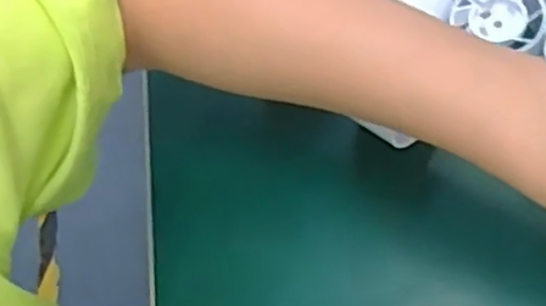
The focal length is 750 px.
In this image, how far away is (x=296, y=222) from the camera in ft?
1.395

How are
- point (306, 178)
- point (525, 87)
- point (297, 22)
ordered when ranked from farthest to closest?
point (306, 178), point (297, 22), point (525, 87)

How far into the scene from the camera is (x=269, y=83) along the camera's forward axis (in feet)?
1.098

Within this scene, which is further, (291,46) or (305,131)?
(305,131)

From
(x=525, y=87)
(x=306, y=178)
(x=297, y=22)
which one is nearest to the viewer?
(x=525, y=87)

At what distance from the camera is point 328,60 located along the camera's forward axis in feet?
1.010

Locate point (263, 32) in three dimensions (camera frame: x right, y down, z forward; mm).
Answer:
(-4, -51, 318)

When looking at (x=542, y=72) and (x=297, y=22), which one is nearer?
(x=542, y=72)

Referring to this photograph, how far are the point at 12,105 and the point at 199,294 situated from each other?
0.179 m

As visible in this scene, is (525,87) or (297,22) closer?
(525,87)

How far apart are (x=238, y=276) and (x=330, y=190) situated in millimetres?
72

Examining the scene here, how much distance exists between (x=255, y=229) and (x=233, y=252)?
0.061 feet

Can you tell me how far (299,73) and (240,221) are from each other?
14.2 centimetres

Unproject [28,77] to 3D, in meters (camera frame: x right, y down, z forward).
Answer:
(-0.095, -0.029, 0.297)

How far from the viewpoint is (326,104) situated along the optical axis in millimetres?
328

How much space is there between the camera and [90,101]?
325 mm

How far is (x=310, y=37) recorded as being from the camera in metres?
0.307

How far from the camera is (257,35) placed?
320 millimetres

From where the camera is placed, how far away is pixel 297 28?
0.309 meters

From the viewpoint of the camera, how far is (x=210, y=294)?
0.430 metres

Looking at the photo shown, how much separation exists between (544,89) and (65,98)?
0.625 ft

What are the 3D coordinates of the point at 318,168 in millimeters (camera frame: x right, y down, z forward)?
(26, 9, 428)
